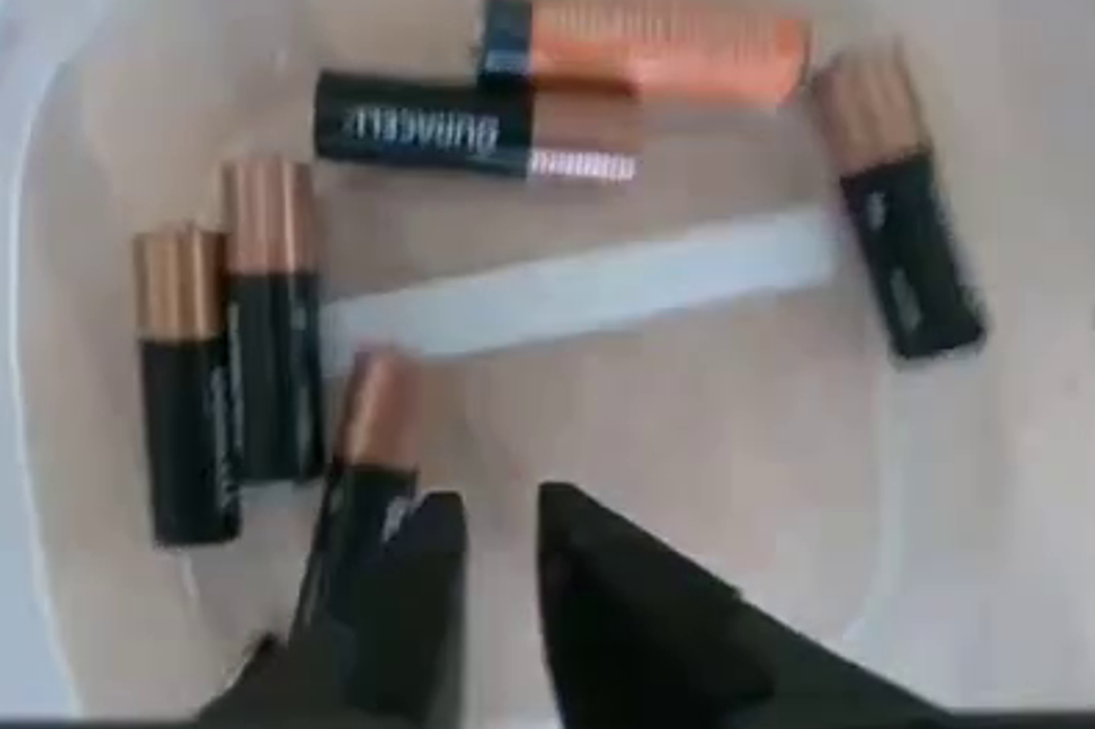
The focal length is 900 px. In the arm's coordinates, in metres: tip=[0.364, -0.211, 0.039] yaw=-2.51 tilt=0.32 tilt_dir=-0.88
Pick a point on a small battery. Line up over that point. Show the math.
Small battery: at (178, 256)
Spot straight below the gripper: (482, 484)
Gap right in the image ≈ -0.049 m
Gap up in the image ≈ 0.038 m
Image right, in the arm's axes = (cos(yaw), sin(yaw)) = (cos(-2.51), sin(-2.51)) = (-0.807, -0.590)
Image up, in the arm's axes = (-sin(yaw), cos(yaw)) = (0.590, -0.807)
Move = gap right · image right + gap up · image up = -0.049 · (-0.807, -0.590) + 0.038 · (0.590, -0.807) = (0.062, -0.002) m
Target = tip + move = (0.364, -0.211) + (0.062, -0.002) = (0.426, -0.213) m
Length of the move = √(0.062² + (-0.002)²) = 0.062 m
Already lined up (within 0.02 m)? 0.062 ≥ 0.02, so no
